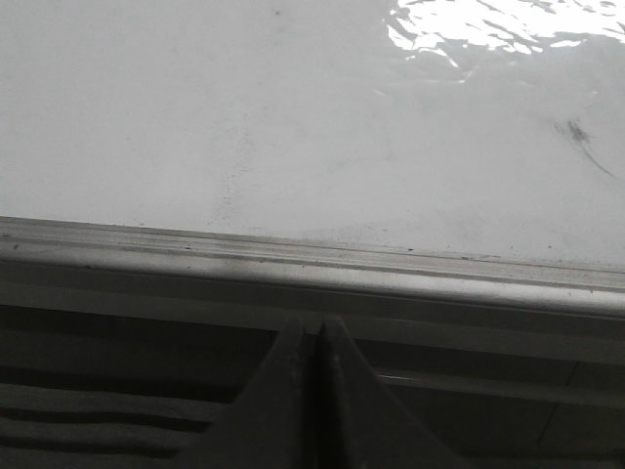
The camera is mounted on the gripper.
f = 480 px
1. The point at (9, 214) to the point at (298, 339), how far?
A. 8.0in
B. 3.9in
A
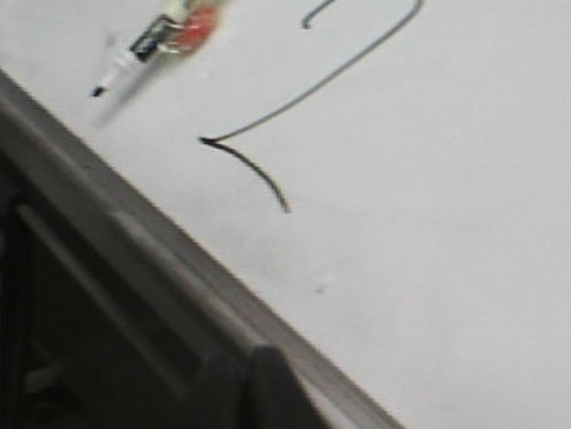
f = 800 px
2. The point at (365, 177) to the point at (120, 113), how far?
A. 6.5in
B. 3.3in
A
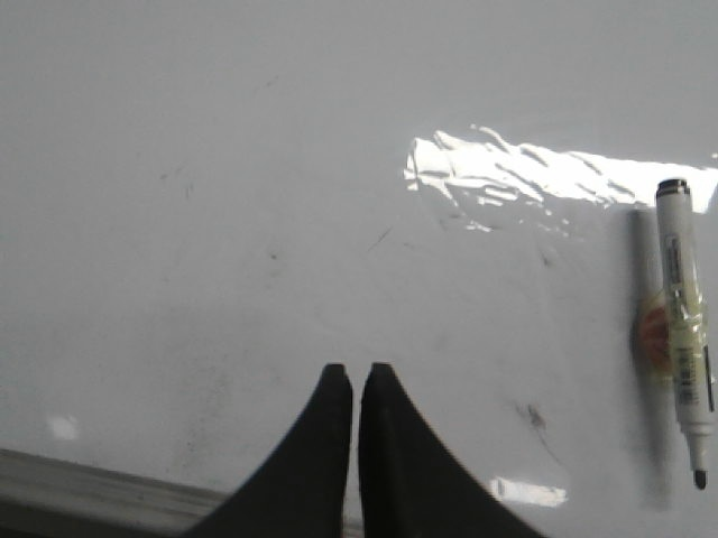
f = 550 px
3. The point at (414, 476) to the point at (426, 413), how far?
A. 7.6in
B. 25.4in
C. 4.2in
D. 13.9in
A
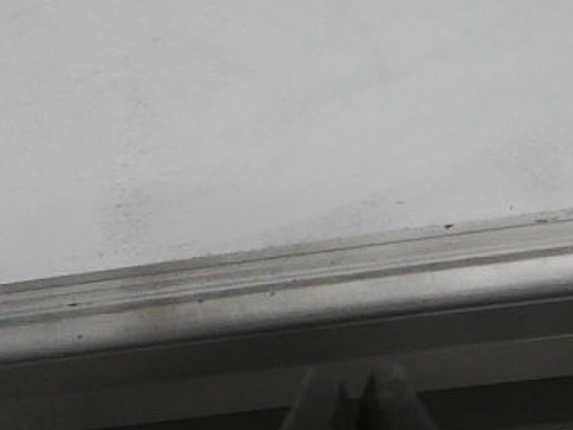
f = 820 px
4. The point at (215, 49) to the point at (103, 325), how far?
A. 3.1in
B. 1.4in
A
